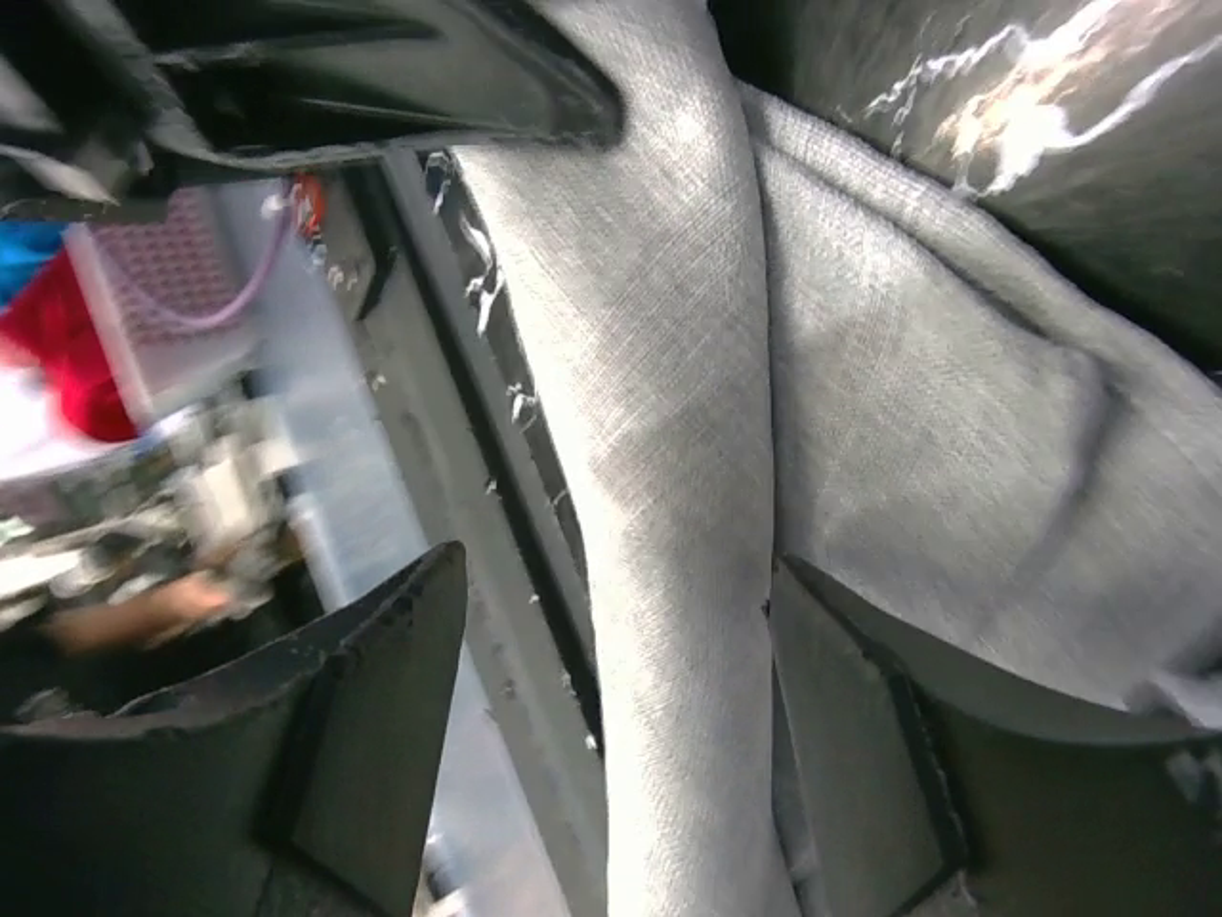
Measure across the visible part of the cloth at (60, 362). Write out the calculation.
Real span ≈ 12.5 cm
Edges: (29, 283), (89, 436)
Span in pixels = √((89 − 29)² + (436 − 283)²) = 164 px
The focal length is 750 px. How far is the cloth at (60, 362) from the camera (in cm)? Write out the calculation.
Depth = focal length × real span / span in pixels = 750 × 12.5 / 164 = 57.2 cm
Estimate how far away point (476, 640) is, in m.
0.389
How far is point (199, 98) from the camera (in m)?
0.132
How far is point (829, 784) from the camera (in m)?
0.106
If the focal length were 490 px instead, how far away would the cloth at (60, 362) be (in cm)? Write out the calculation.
Depth = focal length × real span / span in pixels = 490 × 12.5 / 164 = 37.3 cm
